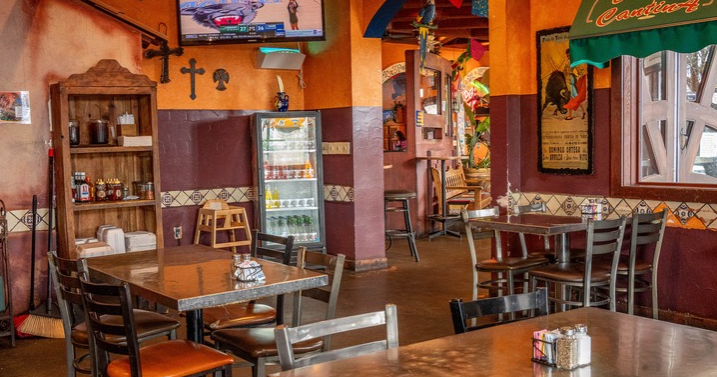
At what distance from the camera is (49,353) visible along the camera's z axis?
570cm

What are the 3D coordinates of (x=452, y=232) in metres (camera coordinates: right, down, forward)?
(1.42, 0.66, 11.34)

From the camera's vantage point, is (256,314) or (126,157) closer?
(256,314)

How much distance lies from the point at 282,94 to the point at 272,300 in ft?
8.50

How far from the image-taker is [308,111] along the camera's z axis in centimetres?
853

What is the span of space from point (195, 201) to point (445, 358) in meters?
6.35

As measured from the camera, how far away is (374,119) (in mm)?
8658

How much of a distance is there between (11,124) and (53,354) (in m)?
1.99

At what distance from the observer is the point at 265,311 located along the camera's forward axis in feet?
14.8

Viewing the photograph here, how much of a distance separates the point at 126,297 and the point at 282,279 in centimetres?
77

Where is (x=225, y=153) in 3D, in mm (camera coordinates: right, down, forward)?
(-1514, -397, 8581)

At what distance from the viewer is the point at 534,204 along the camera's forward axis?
6509 millimetres

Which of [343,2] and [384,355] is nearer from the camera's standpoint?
[384,355]

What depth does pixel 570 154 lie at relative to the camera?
627 cm

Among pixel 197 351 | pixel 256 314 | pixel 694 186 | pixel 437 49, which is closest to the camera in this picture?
pixel 197 351

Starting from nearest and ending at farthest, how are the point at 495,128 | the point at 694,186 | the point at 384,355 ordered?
the point at 384,355, the point at 694,186, the point at 495,128

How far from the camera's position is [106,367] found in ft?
11.9

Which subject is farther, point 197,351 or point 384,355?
point 197,351

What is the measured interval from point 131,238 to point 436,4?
618cm

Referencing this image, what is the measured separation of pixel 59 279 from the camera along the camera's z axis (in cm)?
396

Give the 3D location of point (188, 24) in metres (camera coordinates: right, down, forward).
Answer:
(-1.75, -1.68, 7.78)

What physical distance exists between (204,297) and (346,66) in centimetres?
546

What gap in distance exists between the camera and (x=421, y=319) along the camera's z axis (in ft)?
20.9
